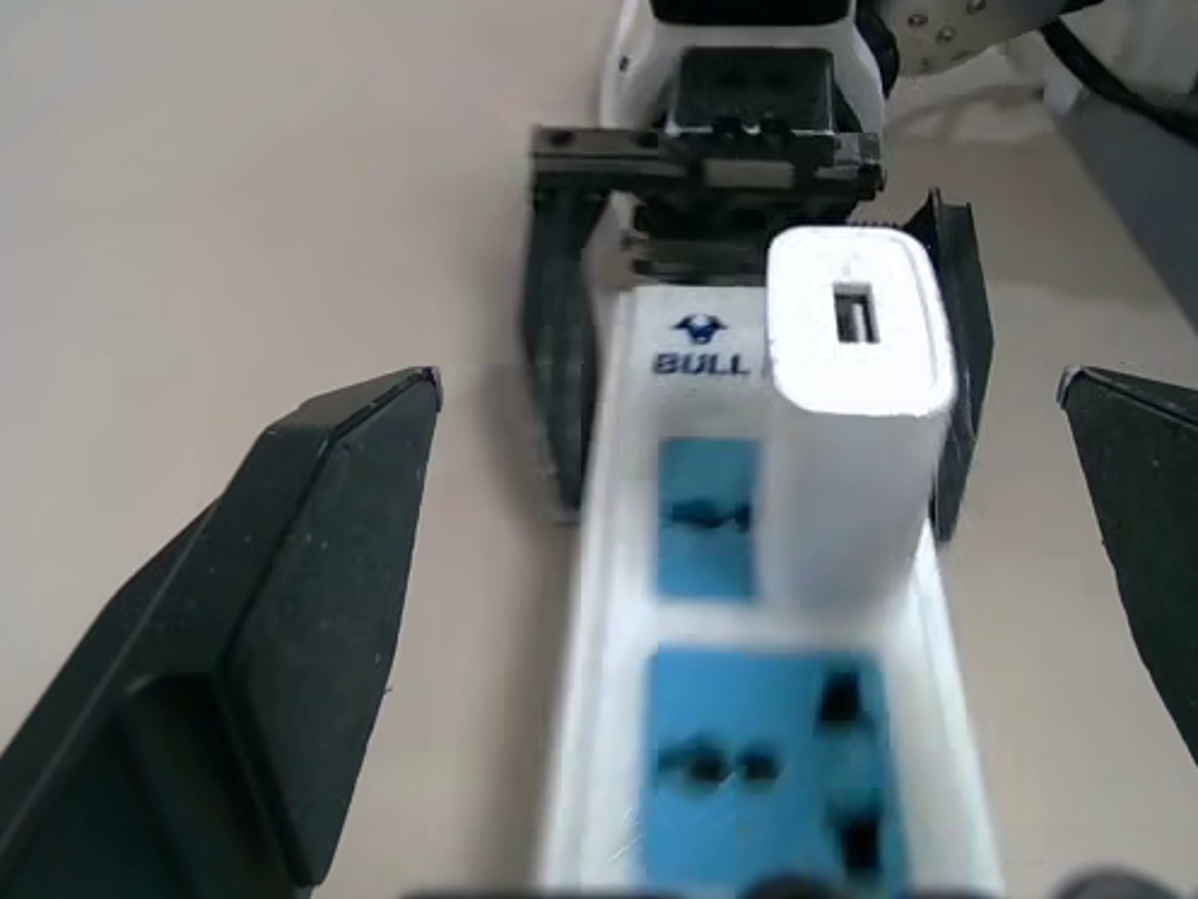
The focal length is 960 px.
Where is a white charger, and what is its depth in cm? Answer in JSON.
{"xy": [864, 379], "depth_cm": 12.3}
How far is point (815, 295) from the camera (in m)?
0.134
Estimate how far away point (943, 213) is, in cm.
20.5
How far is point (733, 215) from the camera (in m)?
0.224
